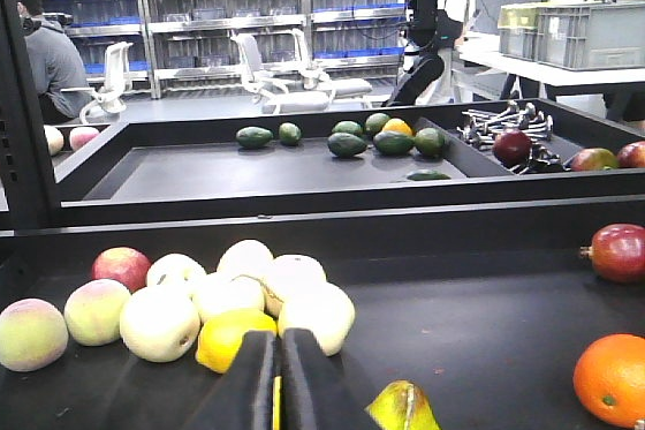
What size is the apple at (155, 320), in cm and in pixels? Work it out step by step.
Physical span ~ 8.3 cm
Edges: (129, 300), (189, 347)
Span in pixels = sqrt((189 - 129)**2 + (347 - 300)**2) = 76 px
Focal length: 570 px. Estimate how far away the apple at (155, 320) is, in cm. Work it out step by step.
Depth = focal length * physical span / span in pixels = 570 * 8.3 / 76 = 62.2 cm
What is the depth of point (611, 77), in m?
1.828
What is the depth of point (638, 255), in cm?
69.6
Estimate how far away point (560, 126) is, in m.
1.427
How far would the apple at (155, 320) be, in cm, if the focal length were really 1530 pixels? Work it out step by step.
Depth = focal length * physical span / span in pixels = 1530 * 8.3 / 76 = 167.1 cm
